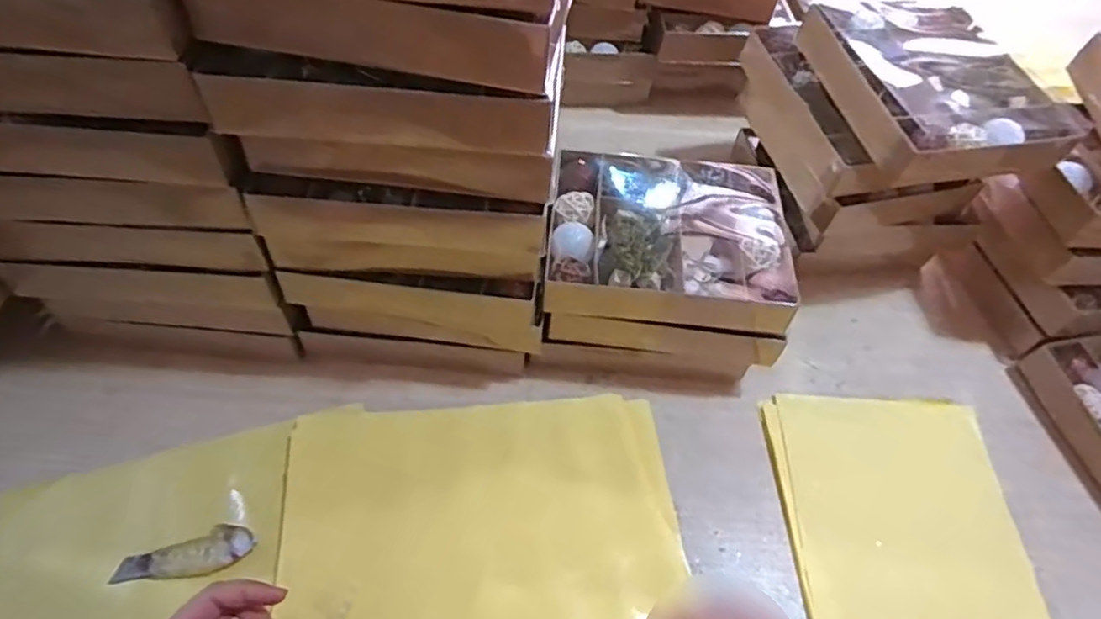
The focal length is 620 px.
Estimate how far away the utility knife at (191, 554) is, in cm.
47.7
